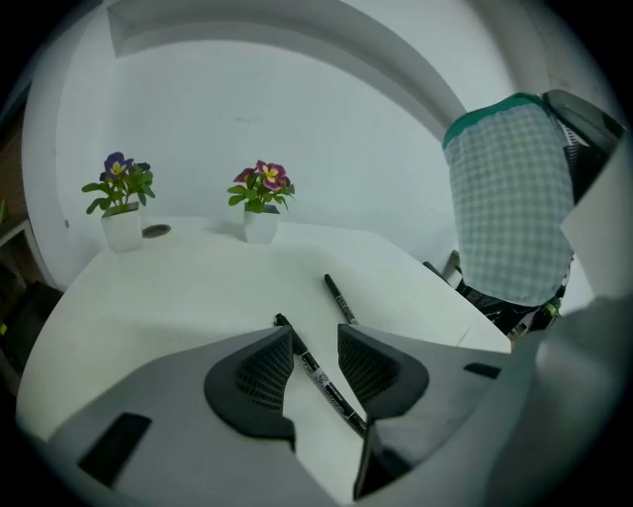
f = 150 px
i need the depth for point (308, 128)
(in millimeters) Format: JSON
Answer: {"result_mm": 410}
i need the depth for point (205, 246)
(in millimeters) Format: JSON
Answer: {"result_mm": 236}
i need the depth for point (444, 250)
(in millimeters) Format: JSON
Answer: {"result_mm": 1112}
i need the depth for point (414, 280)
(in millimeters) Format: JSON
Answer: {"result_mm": 321}
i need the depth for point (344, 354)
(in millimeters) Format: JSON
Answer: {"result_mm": 92}
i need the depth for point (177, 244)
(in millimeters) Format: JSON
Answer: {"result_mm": 216}
